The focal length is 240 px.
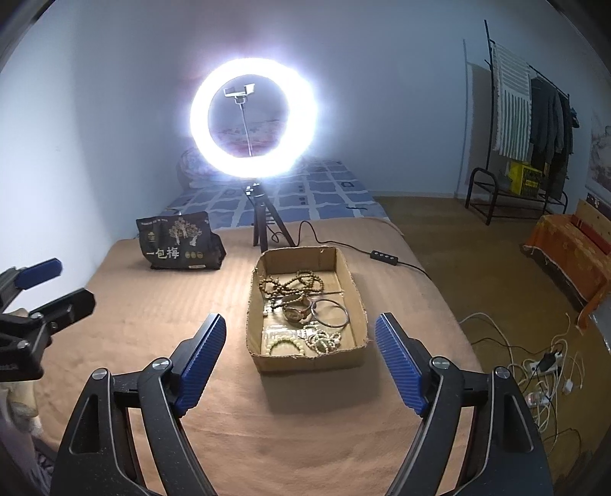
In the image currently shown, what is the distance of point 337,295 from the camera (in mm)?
453

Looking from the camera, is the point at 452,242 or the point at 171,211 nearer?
the point at 171,211

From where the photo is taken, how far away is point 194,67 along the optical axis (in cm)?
110.2

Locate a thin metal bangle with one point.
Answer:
(330,311)

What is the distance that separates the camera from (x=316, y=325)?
394 mm

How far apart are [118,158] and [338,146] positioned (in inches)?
56.63

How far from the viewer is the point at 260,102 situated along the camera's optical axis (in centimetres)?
129.3

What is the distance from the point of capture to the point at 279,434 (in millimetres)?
241

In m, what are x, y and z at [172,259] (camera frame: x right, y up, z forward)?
(-0.333, -0.014, 0.547)

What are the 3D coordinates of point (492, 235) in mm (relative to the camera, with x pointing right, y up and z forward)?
(1335, 128, 1223)

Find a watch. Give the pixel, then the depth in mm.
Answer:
[296,313], 391 mm

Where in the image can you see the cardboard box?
(311,361)

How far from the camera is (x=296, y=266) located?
1.686 feet

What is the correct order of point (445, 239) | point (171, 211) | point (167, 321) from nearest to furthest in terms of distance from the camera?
point (167, 321), point (171, 211), point (445, 239)

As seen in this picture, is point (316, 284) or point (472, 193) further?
point (472, 193)

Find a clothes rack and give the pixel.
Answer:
(492, 95)

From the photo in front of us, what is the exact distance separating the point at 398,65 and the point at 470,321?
1.731 m

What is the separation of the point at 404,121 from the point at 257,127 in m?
1.142

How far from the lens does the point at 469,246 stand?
1.157 metres

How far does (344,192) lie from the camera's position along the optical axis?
1.012 meters

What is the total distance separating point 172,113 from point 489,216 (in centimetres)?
220.5

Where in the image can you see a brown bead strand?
(292,284)

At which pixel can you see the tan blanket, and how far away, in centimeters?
[160, 328], 39.6 centimeters
